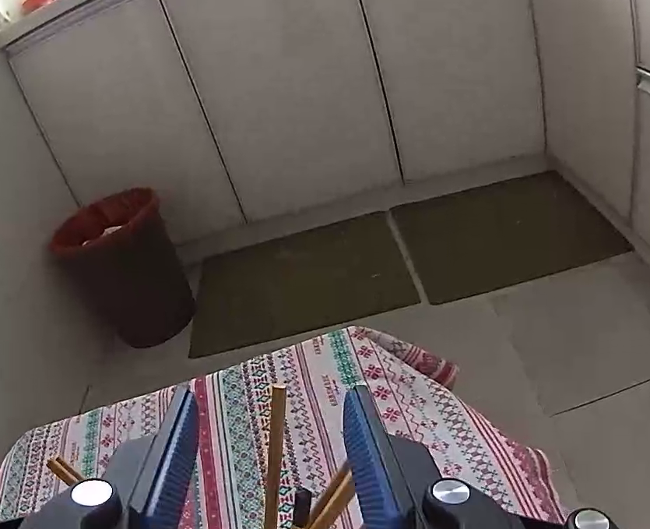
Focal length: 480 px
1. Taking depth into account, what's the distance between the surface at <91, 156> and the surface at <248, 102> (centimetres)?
Around 40.1cm.
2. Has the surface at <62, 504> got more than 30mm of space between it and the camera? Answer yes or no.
yes
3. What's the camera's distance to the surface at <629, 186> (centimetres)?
Depth: 79.5cm.
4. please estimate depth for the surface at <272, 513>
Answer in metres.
0.238m or so.
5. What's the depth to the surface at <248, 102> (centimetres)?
It's about 101.2cm away.
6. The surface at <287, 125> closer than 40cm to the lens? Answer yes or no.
no
